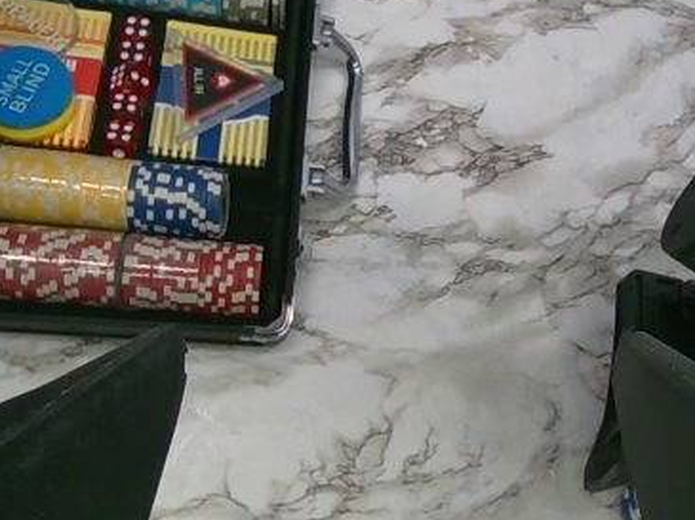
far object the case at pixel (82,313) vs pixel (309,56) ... pixel (309,56)
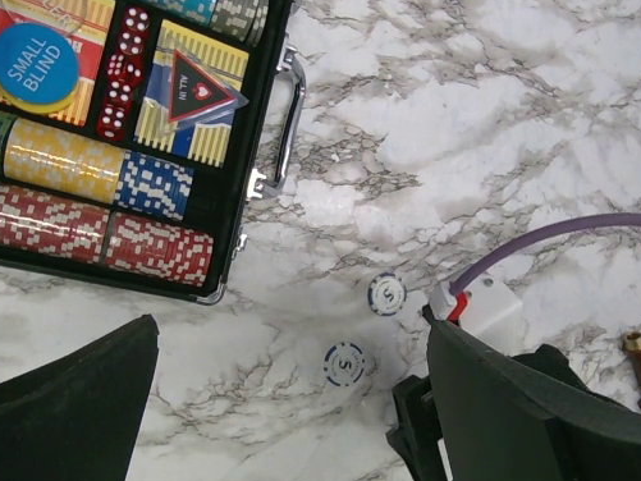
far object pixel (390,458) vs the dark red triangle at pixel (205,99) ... pixel (390,458)
